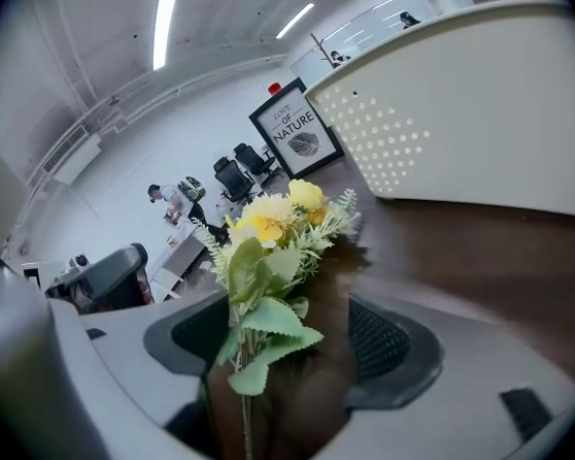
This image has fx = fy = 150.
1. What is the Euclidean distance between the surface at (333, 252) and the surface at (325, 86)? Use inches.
6.4 inches
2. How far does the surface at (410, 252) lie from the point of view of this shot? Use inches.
4.5 inches
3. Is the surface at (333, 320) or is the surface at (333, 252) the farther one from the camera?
the surface at (333, 252)
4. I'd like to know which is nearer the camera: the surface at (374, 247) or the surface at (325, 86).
the surface at (325, 86)
